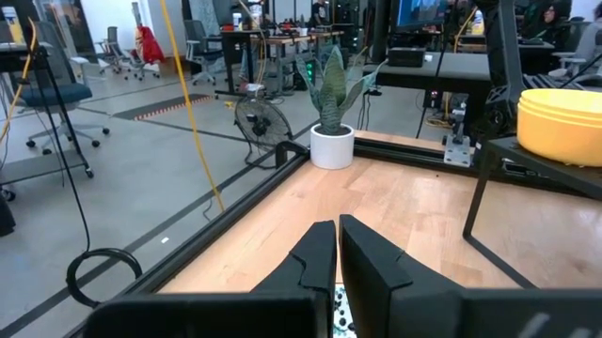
- Nearer to camera: pixel x=515, y=159, or pixel x=286, y=75? Tell me briefly.
- That would be pixel x=515, y=159.
- Between pixel x=254, y=153 and pixel x=398, y=225, which is at greater depth? Tell me briefly.
- The farther one is pixel x=254, y=153.
- Given pixel x=516, y=66 and pixel x=239, y=52, return the one farther from the camera. Tell me briefly.
- Pixel x=239, y=52 is further away.
- I want to know how far pixel x=95, y=190 is from the camera. Tell me briefly.
- Pixel x=95, y=190 sits about 2.22 meters away.
- distance pixel x=515, y=159 and pixel x=286, y=75
Tell me briefly.
- Roughly 4.75 meters in a straight line.
- Tell me the distance between pixel x=398, y=225 and pixel x=516, y=66. Tell me briefly.
- Around 0.38 meters.
- what is distance between pixel x=95, y=190 and pixel x=239, y=52
Tell me briefly.
- I'd say 2.90 meters.
